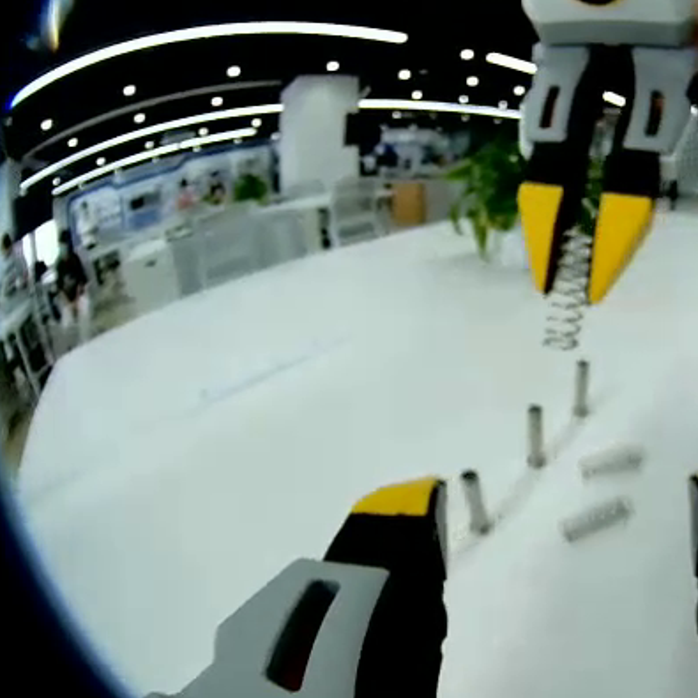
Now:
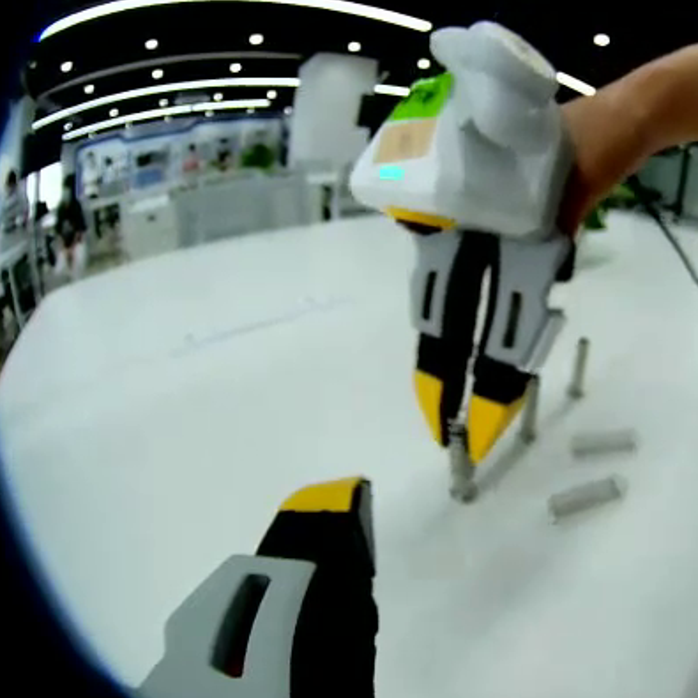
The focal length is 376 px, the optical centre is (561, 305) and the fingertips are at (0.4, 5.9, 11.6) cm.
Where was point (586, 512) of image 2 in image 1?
[597, 533]
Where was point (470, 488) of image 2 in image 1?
[487, 520]
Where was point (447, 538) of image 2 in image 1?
[469, 569]
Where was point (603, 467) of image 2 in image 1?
[610, 487]
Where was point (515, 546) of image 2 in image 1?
[531, 572]
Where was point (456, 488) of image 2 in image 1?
[474, 522]
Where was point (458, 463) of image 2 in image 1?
[474, 498]
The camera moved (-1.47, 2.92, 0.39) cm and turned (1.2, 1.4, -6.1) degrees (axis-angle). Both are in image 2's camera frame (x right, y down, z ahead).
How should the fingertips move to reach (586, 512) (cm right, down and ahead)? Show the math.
Match in image 1: (597, 533)
Lens distortion: too large to triangulate
Depth by eye ≈ 22.0 cm
Right of the camera ≈ 1.7 cm
Down from the camera ≈ 13.6 cm
Offset = (right, down, depth) - fingertips = (1.7, 13.6, 22.0) - (0.4, 5.9, 11.6) = (1.3, 7.7, 10.4) cm
If I closed now, would that point be between the fingertips? no
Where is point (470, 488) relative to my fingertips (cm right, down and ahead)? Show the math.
Match in image 1: (487, 520)
Lens distortion: too large to triangulate
Depth by eye ≈ 21.5 cm
Right of the camera ≈ -5.8 cm
Down from the camera ≈ 11.7 cm
Offset = (right, down, depth) - fingertips = (-5.8, 11.7, 21.5) - (0.4, 5.9, 11.6) = (-6.2, 5.8, 9.9) cm
If I closed now, would that point be between the fingertips? no
